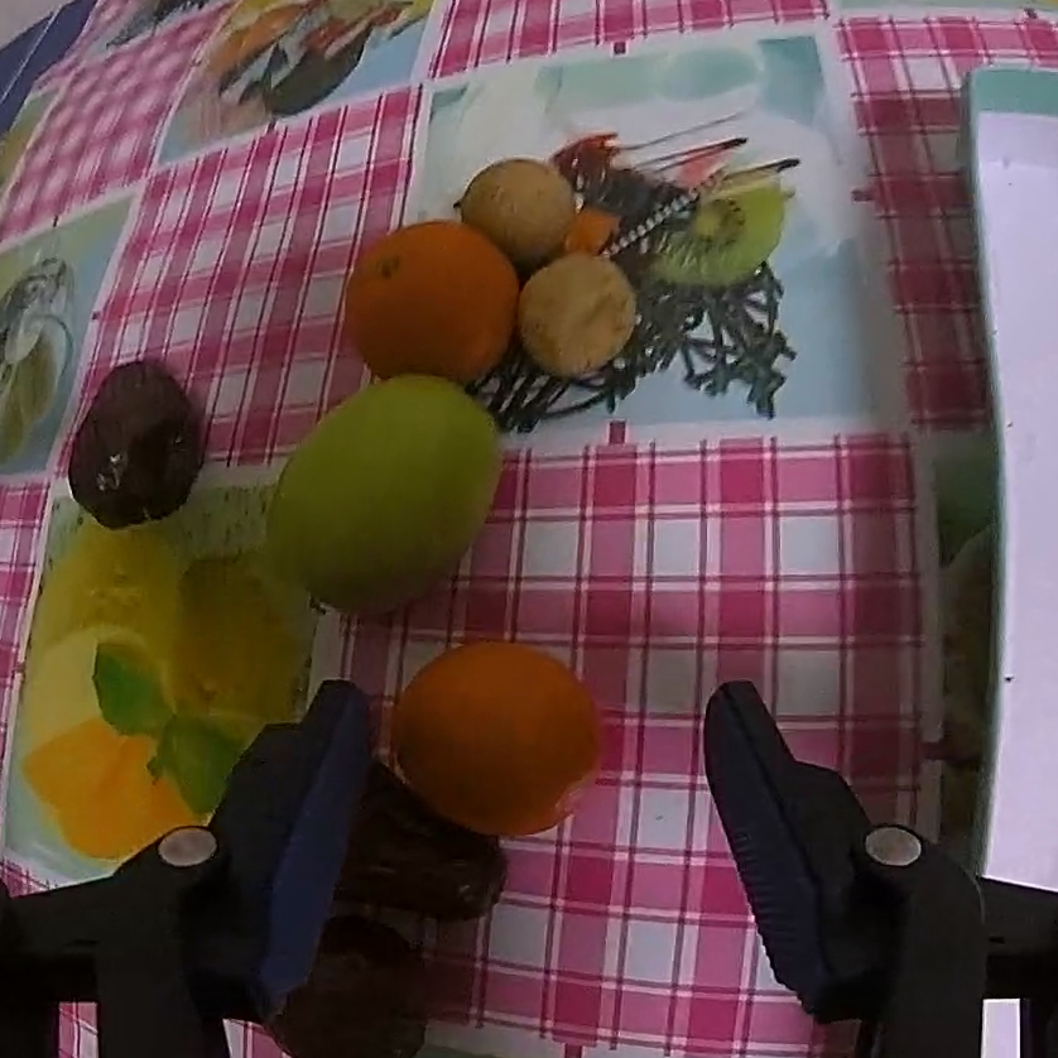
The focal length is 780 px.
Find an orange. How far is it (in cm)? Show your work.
Position in the image: (495, 735)
Edge pixels: (417, 674), (573, 794)
Apparent span = sqrt((573 - 417)^2 + (794 - 674)^2) = 197 px
Actual span: about 3.3 cm
Depth = focal length * actual span / apparent span = 780 * 3.3 / 197 = 13.1 cm
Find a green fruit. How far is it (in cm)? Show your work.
Position in the image: (383, 495)
Edge pixels: (307, 593), (466, 394)
Apparent span = sqrt((466 - 307)^2 + (593 - 394)^2) = 255 px
Actual span: about 4.9 cm
Depth = focal length * actual span / apparent span = 780 * 4.9 / 255 = 15.0 cm
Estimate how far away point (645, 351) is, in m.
0.167
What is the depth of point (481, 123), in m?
0.204
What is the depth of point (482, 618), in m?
0.159
